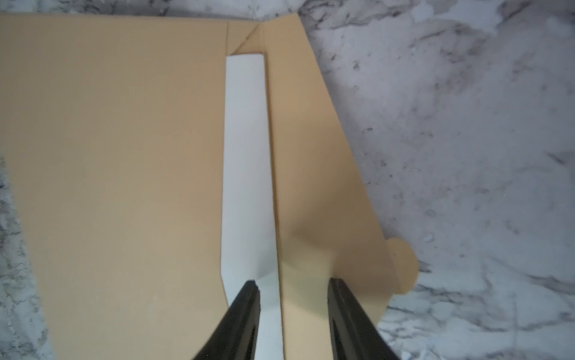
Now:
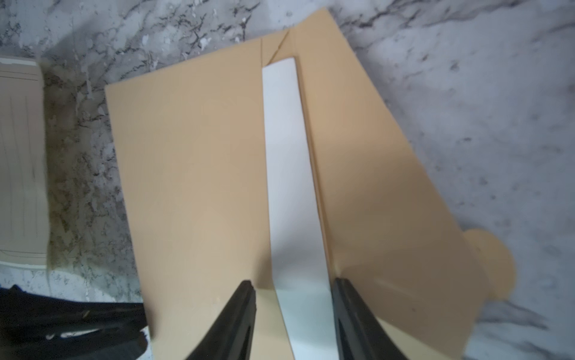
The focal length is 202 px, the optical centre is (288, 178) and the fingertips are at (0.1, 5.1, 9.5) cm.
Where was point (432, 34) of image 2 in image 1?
[337, 36]
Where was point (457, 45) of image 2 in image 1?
[357, 47]
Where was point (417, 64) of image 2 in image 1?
[328, 63]
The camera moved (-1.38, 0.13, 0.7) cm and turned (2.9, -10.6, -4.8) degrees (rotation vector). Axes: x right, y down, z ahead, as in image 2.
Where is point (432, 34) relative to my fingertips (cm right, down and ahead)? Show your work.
Same point in image 1: (337, 36)
Lens distortion: small
With the camera's turn undone = (337, 36) rotated by (-2.9, 10.6, 4.8) degrees = (389, 48)
Shift in x = 389 - 432 = -43 px
Pixels from centre = 389 - 288 = 101 px
Depth = (focal length * move right - pixels from centre * move ahead) / shift = (202 * (-1.38) - 101 * 0.7) / (-43) = (-278.76 - 70.7) / (-43) = -349.46 / (-43) = 8.1 cm
Right of the camera ≈ 5.8 cm
Down from the camera ≈ -5.4 cm
From the fingertips = (right, down, depth) - fingertips = (5.8, -5.4, 8.1) - (0.1, 5.1, 9.5) = (5.7, -10.5, -1.4) cm
Between the fingers? no
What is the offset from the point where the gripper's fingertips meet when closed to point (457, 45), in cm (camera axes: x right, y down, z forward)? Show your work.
Same point in image 1: (357, 47)
Lens distortion: small
With the camera's turn undone = (357, 47) rotated by (-2.9, 10.6, 4.8) degrees = (410, 58)
Shift in x = 410 - 457 = -47 px
Pixels from centre = 410 - 288 = 122 px
Depth = (focal length * move right - pixels from centre * move ahead) / shift = (202 * (-1.38) - 122 * 0.7) / (-47) = (-278.76 - 85.4) / (-47) = -364.16 / (-47) = 7.7 cm
Right of the camera ≈ 6.5 cm
Down from the camera ≈ -4.8 cm
From the fingertips = (right, down, depth) - fingertips = (6.5, -4.8, 7.7) - (0.1, 5.1, 9.5) = (6.4, -9.9, -1.8) cm
Between the fingers? no
